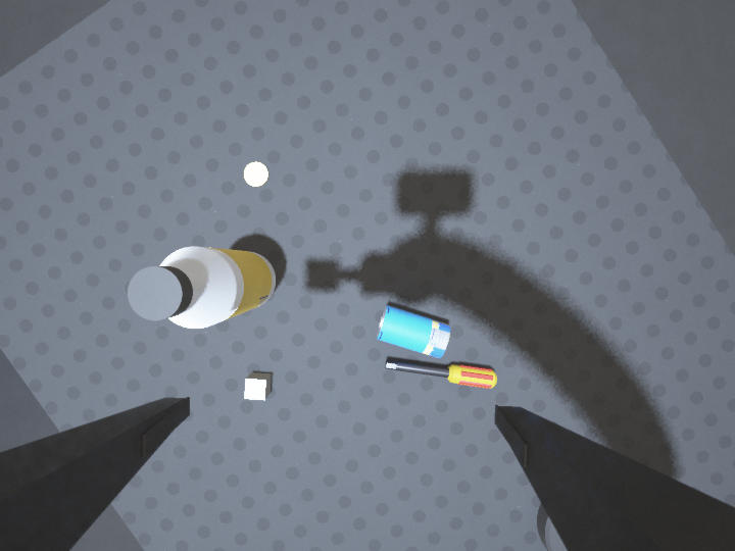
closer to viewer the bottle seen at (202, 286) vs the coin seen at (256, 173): The bottle.
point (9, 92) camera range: 36.0 cm.
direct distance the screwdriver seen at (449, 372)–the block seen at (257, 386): 18.0 cm.
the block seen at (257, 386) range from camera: 35.1 cm.
